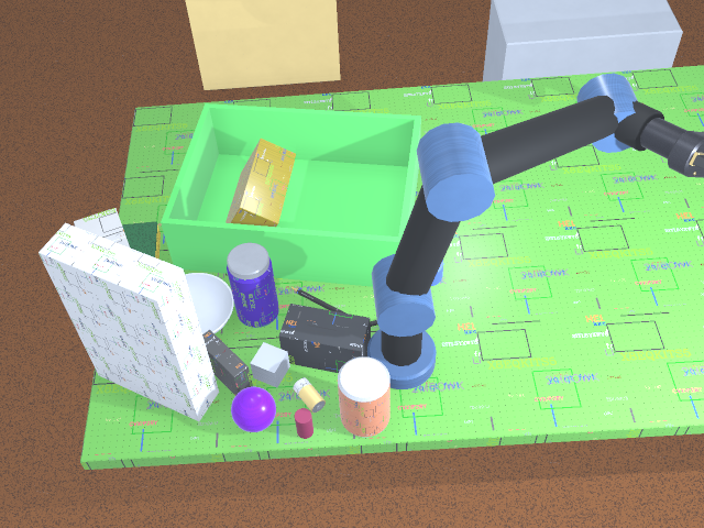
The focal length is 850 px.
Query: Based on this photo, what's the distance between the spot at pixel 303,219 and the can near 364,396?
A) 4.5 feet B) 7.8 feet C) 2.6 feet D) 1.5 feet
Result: D) 1.5 feet
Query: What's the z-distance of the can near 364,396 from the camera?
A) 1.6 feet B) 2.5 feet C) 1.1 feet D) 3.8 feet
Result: D) 3.8 feet
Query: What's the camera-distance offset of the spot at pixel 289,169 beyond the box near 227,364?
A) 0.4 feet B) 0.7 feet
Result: B) 0.7 feet
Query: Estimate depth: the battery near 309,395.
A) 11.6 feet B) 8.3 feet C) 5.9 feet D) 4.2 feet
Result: D) 4.2 feet
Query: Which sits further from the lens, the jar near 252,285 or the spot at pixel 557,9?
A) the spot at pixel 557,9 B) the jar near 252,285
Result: A) the spot at pixel 557,9
